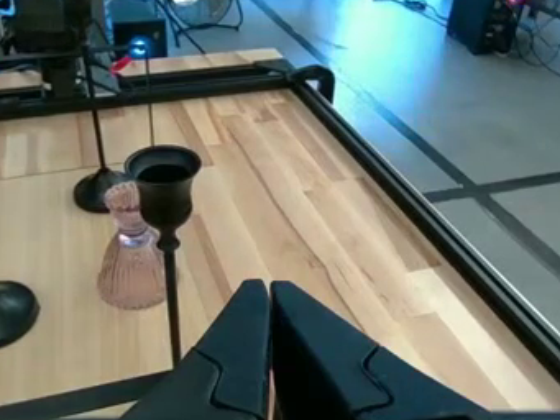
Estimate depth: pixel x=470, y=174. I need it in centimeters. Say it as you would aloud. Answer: two hundred fifty-nine centimetres
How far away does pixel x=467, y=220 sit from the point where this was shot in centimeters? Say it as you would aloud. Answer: two hundred thirty centimetres
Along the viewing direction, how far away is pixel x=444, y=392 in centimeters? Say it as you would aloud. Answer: seven centimetres
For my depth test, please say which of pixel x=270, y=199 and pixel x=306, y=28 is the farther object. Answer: pixel x=306, y=28
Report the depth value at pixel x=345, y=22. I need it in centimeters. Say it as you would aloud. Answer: four hundred twenty-nine centimetres
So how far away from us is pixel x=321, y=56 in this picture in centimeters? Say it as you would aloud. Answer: three hundred sixty-nine centimetres
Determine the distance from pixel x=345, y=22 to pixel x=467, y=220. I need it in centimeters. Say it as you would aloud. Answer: two hundred fifty-one centimetres
